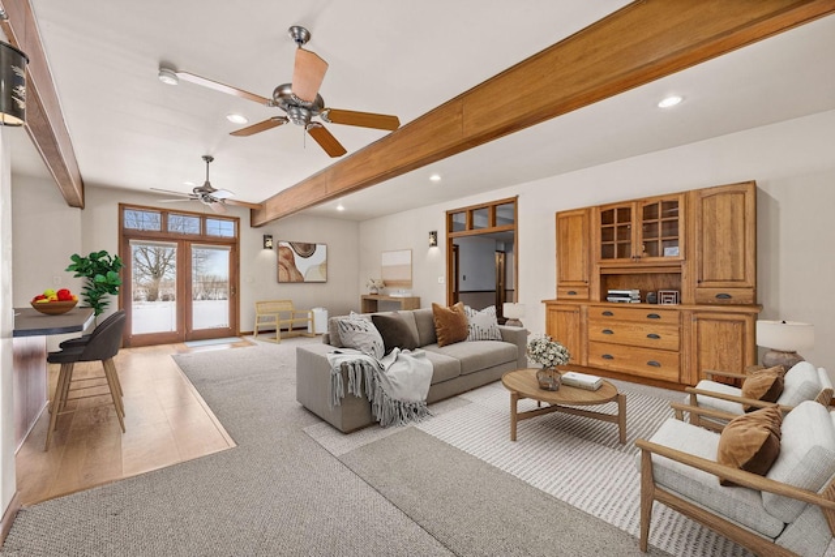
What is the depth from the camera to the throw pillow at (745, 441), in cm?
139.6
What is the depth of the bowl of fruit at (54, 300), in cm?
278.0
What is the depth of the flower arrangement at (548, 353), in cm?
269.3
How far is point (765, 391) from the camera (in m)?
2.113
